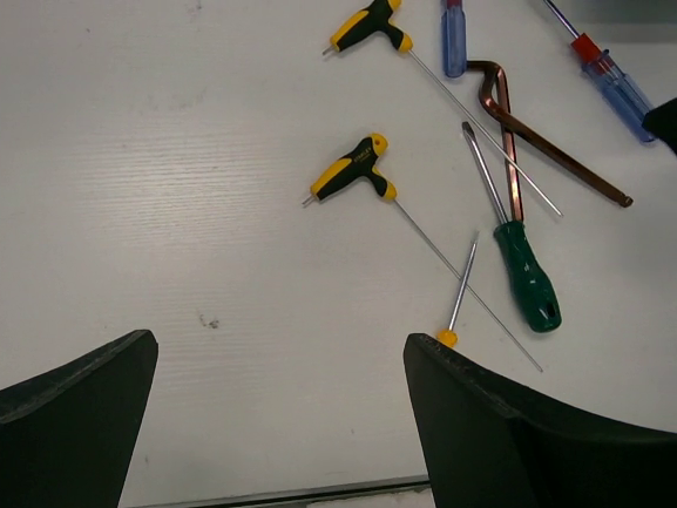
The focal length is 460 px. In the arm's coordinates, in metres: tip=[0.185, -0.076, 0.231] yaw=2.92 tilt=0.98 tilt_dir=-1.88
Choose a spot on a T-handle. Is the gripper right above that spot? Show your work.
T-handle: pixel (354, 170)
Going straight down, the gripper lands at: (257, 336)
Offset right in the image: about 0.078 m
Offset up in the image: about 0.135 m
Image right, in the arm's axes = (cos(yaw), sin(yaw)) = (cos(2.92), sin(2.92)) = (-0.976, 0.220)
Image up, in the arm's axes = (-sin(yaw), cos(yaw)) = (-0.220, -0.976)
Move = offset right * image right + offset up * image up = 0.078 * (-0.976, 0.220) + 0.135 * (-0.220, -0.976) = (-0.106, -0.115) m
Goal = tip + move = (0.185, -0.076) + (-0.106, -0.115) = (0.079, -0.191) m
Distance to move = sqrt((-0.106)^2 + (-0.115)^2) = 0.156 m
Lined up (within 0.02 m)? 0.156 >= 0.02, so no
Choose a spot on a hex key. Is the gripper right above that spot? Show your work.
Hex key: pixel (513, 117)
Going straight down, the gripper lands at: (257, 336)
Offset right in the image: about 0.220 m
Offset up in the image: about 0.189 m
Image right, in the arm's axes = (cos(yaw), sin(yaw)) = (cos(2.92), sin(2.92)) = (-0.976, 0.220)
Image up, in the arm's axes = (-sin(yaw), cos(yaw)) = (-0.220, -0.976)
Move = offset right * image right + offset up * image up = 0.220 * (-0.976, 0.220) + 0.189 * (-0.220, -0.976) = (-0.256, -0.136) m
Goal = tip + move = (0.185, -0.076) + (-0.256, -0.136) = (-0.071, -0.212) m
Distance to move = sqrt((-0.256)^2 + (-0.136)^2) = 0.290 m
Lined up (within 0.02 m)? 0.290 >= 0.02, so no
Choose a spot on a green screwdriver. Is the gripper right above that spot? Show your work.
Green screwdriver: pixel (527, 276)
Going straight down, the gripper lands at: (257, 336)
Offset right in the image: about 0.222 m
Offset up in the image: about 0.049 m
Image right, in the arm's axes = (cos(yaw), sin(yaw)) = (cos(2.92), sin(2.92)) = (-0.976, 0.220)
Image up, in the arm's axes = (-sin(yaw), cos(yaw)) = (-0.220, -0.976)
Move = offset right * image right + offset up * image up = 0.222 * (-0.976, 0.220) + 0.049 * (-0.220, -0.976) = (-0.227, 0.001) m
Goal = tip + move = (0.185, -0.076) + (-0.227, 0.001) = (-0.042, -0.075) m
Distance to move = sqrt((-0.227)^2 + 0.001^2) = 0.227 m
Lined up (within 0.02 m)? 0.227 >= 0.02, so no
